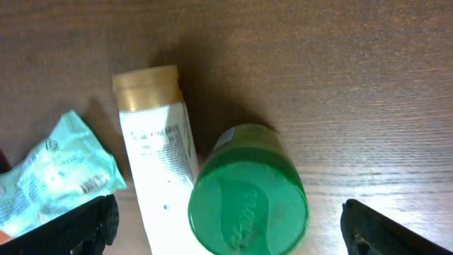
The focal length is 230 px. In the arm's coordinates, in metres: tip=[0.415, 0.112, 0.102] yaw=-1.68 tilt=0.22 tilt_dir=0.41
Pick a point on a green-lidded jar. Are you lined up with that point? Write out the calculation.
Green-lidded jar: at (248, 187)
Going straight down, the gripper lands at: (229, 181)
Error right in the picture ~ 0.009 m
Error up in the picture ~ -0.003 m
Picture right, in the arm's axes = (cos(yaw), sin(yaw)) = (cos(-1.68), sin(-1.68)) = (-0.109, -0.994)
Picture up, in the arm's axes = (-sin(yaw), cos(yaw)) = (0.994, -0.109)
Move = error right * picture right + error up * picture up = 0.009 * (-0.109, -0.994) + (-0.003) * (0.994, -0.109) = (-0.004, -0.009) m
New position = tip + move = (0.415, 0.112) + (-0.004, -0.009) = (0.411, 0.103) m
Distance to move = sqrt((-0.004)**2 + (-0.009)**2) = 0.010 m
Lined up (within 0.02 m)? 0.010 < 0.02, so yes
